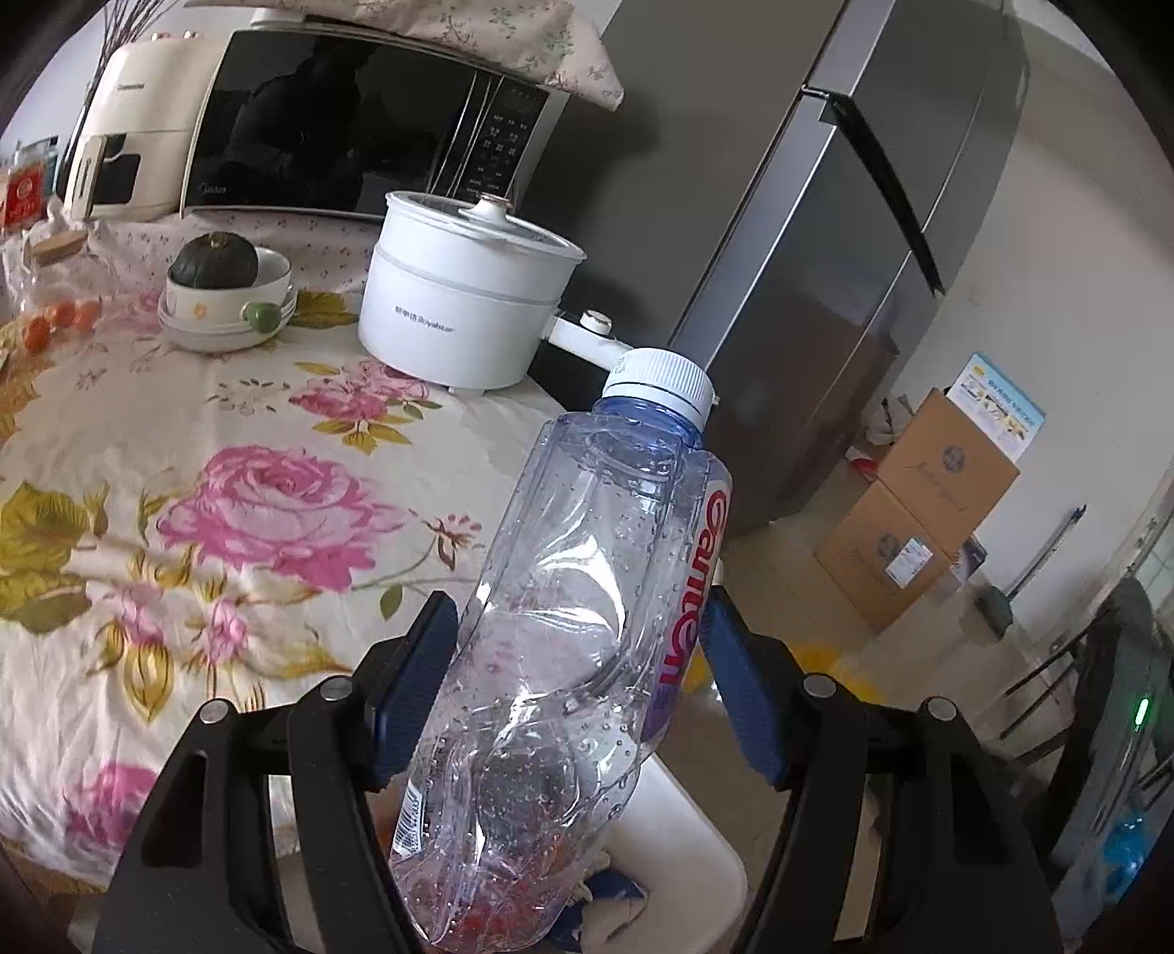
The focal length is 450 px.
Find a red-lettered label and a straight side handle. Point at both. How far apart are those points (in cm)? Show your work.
Red-lettered label: pixel (695, 594), depth: about 10.8 cm
Straight side handle: pixel (587, 343), depth: about 47.1 cm
Difference across the image: about 18.2 cm
Depth difference = 47.1 - 10.8 = 36.3 cm
Straight-line distance = sqrt(difference across the image^2 + depth difference^2) = sqrt(18.2^2 + 36.3^2) = 40.6 cm
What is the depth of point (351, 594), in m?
0.24
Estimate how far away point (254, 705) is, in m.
0.16
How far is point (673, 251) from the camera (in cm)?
53.7
